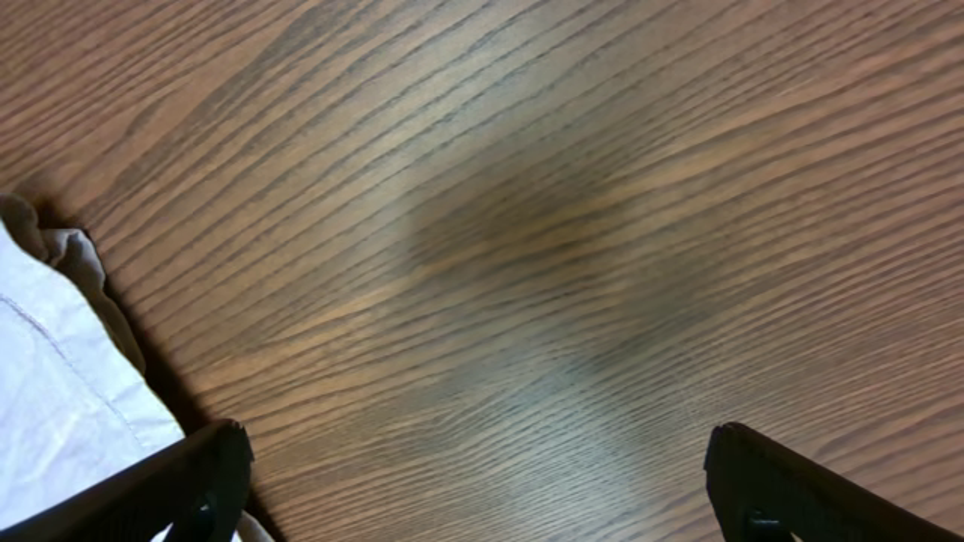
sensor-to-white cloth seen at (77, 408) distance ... 25.8 centimeters
